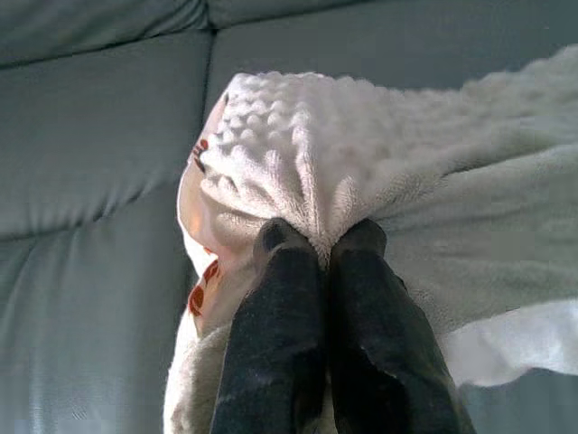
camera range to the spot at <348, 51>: 40.7 centimeters
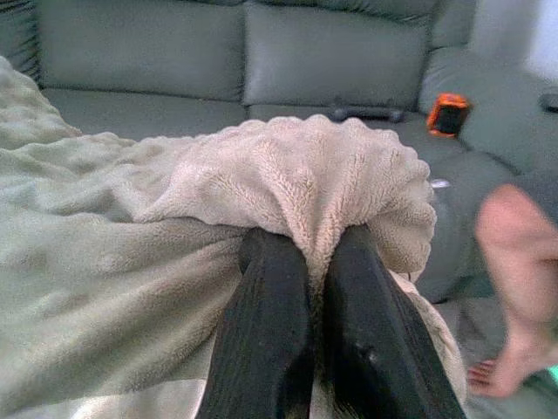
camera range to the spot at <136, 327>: 8.9 centimeters
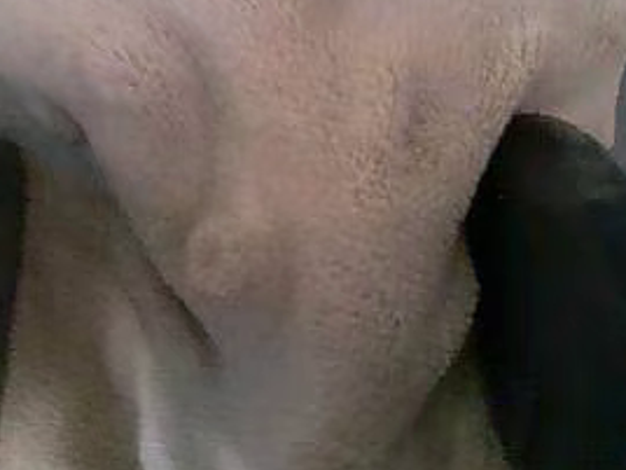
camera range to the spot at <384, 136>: 8.0 centimeters
